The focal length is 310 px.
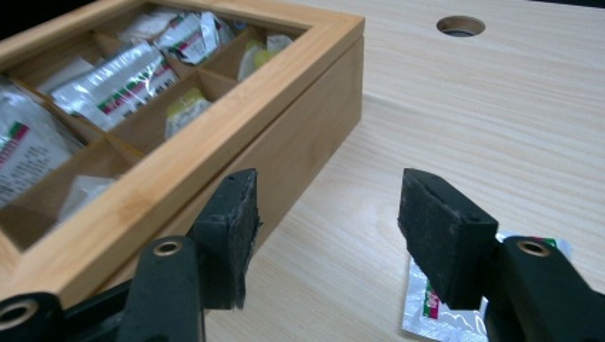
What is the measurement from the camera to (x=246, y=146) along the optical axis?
14.9 cm

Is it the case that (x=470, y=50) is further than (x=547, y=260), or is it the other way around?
(x=470, y=50)

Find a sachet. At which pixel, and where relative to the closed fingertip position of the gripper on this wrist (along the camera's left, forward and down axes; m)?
(435,311), offset (-0.061, 0.049, 0.065)

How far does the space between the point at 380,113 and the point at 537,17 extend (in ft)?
0.76

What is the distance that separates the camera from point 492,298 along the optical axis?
0.07m

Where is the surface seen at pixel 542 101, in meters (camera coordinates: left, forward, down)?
(-0.197, 0.250, -0.057)

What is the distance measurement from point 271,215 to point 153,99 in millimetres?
101

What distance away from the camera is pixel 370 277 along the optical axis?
17.7 cm

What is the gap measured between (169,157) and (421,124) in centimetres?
19.8

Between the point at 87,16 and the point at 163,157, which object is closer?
the point at 163,157

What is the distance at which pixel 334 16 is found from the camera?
203 mm

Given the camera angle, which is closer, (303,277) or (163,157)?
(163,157)

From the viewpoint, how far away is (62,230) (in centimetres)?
10.9

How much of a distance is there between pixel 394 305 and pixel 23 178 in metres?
0.22

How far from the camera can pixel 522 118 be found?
0.790 feet

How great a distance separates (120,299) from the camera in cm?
6.4

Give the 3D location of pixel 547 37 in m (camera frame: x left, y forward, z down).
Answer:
(-0.246, 0.308, -0.134)

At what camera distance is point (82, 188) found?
159 millimetres
